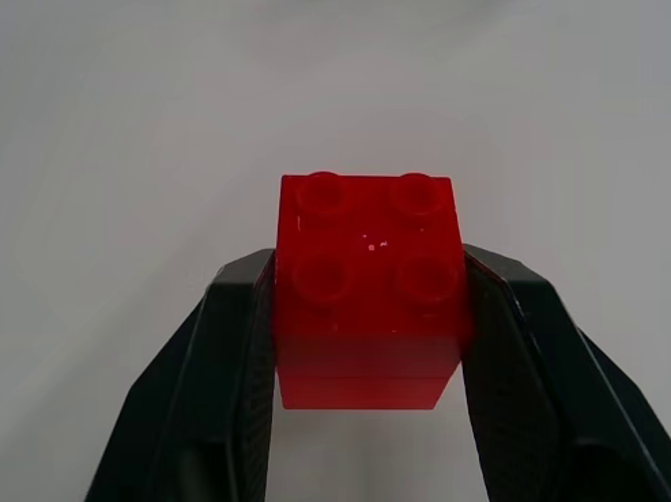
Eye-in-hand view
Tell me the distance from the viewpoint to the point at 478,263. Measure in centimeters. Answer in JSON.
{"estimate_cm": 8.4}
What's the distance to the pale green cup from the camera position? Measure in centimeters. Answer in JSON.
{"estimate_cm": null}
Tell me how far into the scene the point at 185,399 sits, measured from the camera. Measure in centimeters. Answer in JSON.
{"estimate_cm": 6.1}
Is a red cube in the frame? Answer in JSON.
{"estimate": true}
